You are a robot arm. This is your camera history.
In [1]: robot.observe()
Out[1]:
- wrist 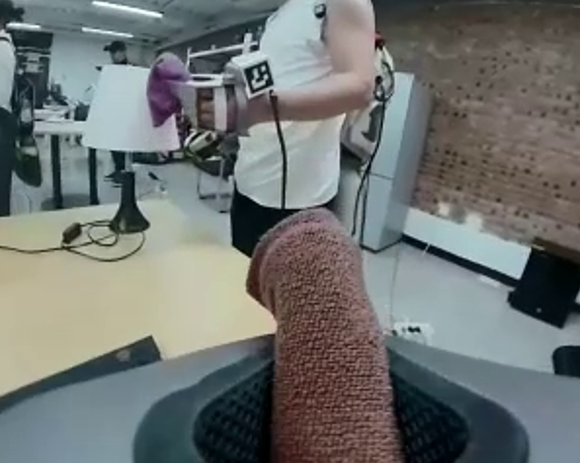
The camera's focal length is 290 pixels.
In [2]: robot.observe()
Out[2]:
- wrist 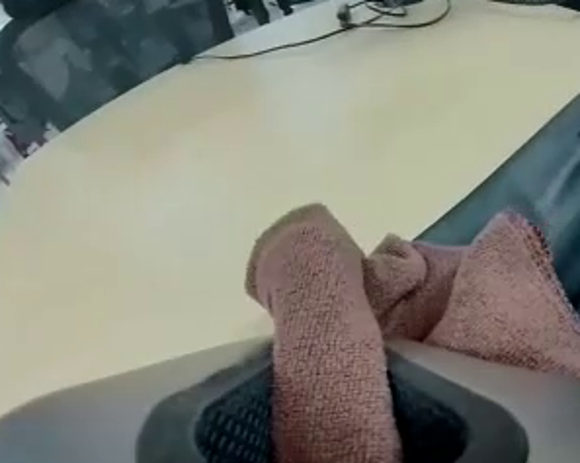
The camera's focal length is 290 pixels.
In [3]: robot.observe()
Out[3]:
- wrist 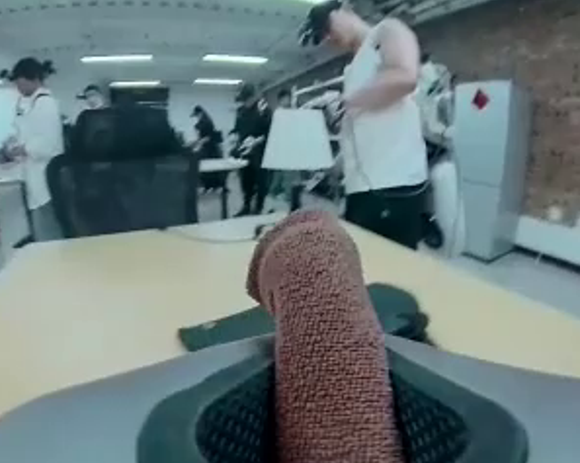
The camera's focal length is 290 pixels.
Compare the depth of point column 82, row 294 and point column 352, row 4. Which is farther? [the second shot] point column 352, row 4
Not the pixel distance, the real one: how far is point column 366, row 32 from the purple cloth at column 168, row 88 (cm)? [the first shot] 41.6
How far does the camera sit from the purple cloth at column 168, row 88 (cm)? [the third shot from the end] 50.5
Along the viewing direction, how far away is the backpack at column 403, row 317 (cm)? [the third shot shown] 32.7
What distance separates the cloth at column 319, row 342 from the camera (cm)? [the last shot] 7.9
